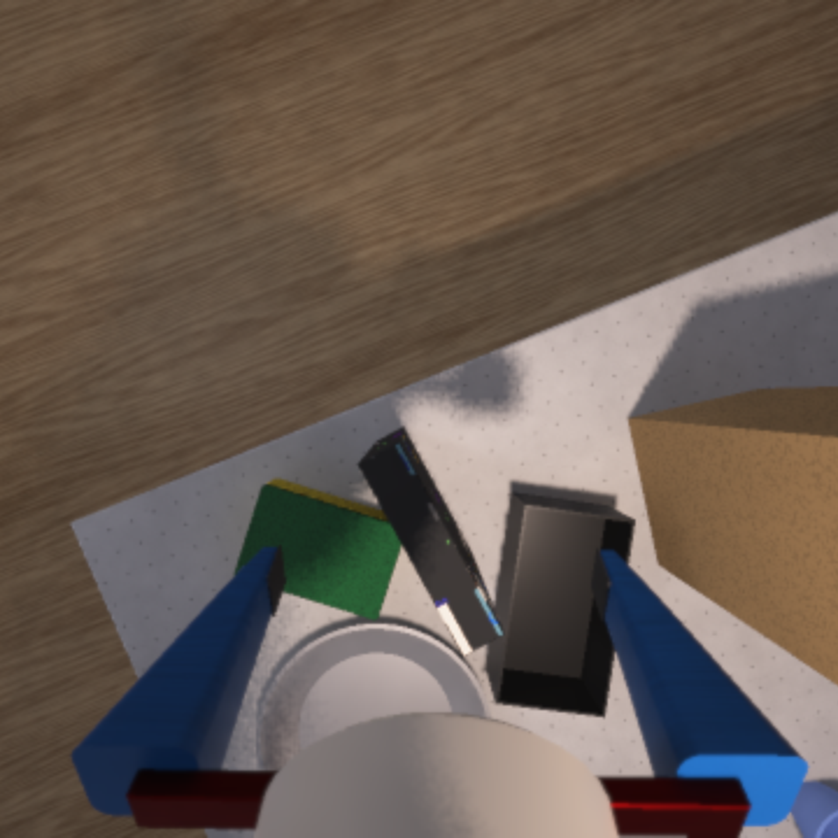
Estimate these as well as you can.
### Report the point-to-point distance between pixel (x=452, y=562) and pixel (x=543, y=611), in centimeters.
About 18.7 cm

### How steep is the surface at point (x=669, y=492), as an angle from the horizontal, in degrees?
About 90 degrees

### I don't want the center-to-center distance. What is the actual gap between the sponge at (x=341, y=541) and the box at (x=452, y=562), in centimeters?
About 0.8 cm

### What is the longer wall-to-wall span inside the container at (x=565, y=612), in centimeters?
About 12.6 cm

